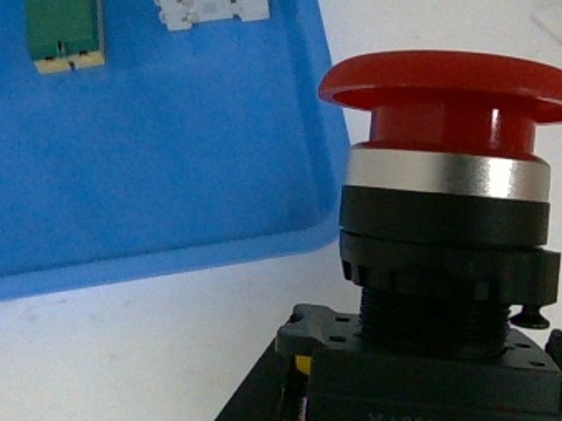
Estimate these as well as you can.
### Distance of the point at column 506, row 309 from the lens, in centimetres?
8.2 centimetres.

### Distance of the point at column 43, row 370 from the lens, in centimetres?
36.3 centimetres.

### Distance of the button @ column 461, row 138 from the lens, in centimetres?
8.1 centimetres.

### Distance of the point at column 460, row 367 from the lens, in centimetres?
7.6 centimetres.

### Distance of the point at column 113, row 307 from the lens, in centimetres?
37.7 centimetres.

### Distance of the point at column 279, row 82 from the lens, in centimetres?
44.1 centimetres.

